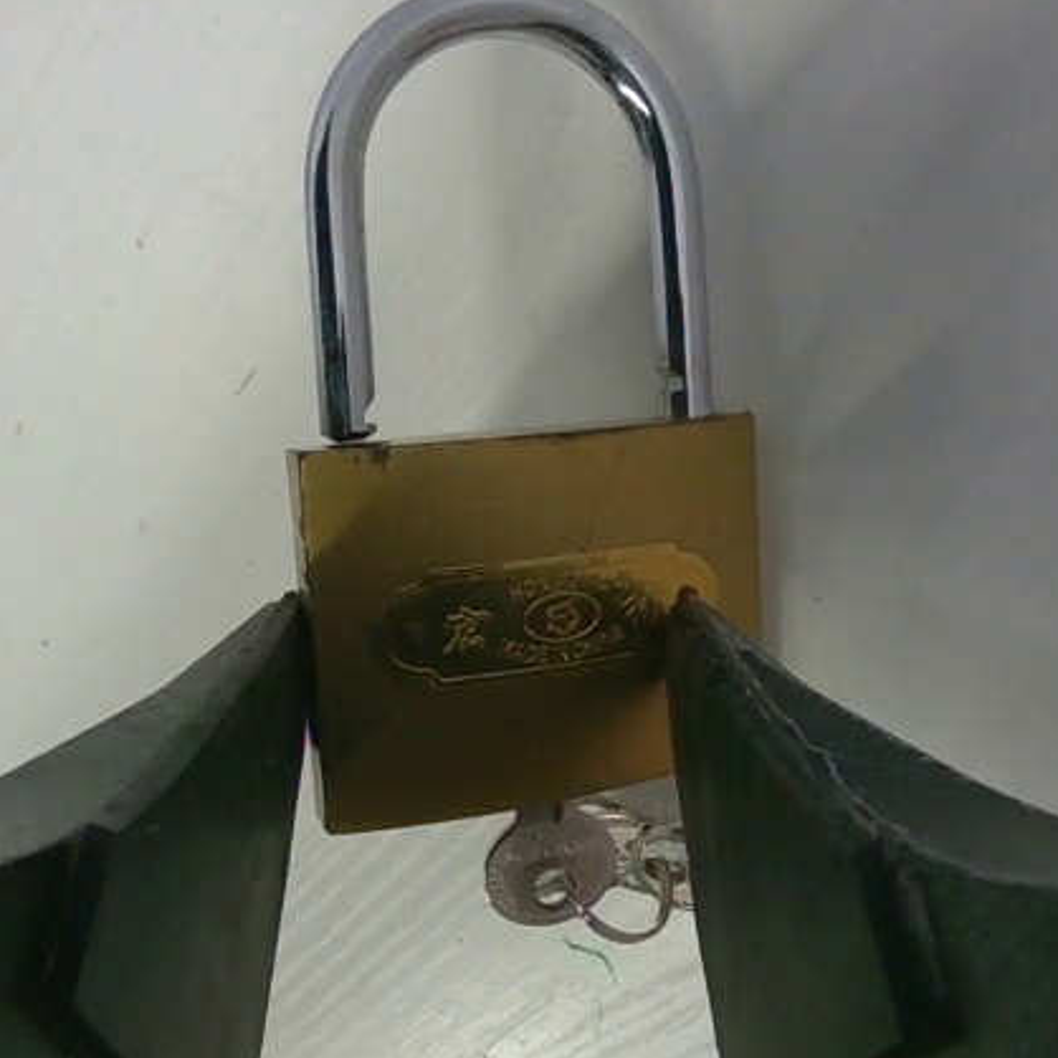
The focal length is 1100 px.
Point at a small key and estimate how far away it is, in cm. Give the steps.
Pixel: (553, 874)
Endpoints: (487, 873), (621, 858)
Apparent size = √((621 - 487)² + (873 - 858)²) = 135 px
Real size ≈ 2.1 cm
Distance from the camera = focal length × real size / apparent size = 1100 × 2.1 / 135 = 17.1 cm
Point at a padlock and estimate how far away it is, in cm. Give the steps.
Pixel: (507, 553)
Endpoints: (321, 412), (707, 381)
Apparent size = √((707 - 321)² + (412 - 381)²) = 387 px
Real size ≈ 5.5 cm
Distance from the camera = focal length × real size / apparent size = 1100 × 5.5 / 387 = 15.6 cm
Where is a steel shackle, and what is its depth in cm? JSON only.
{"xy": [469, 8], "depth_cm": 16.3}
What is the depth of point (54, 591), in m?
0.250
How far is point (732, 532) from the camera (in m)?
0.153
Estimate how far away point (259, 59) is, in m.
0.200
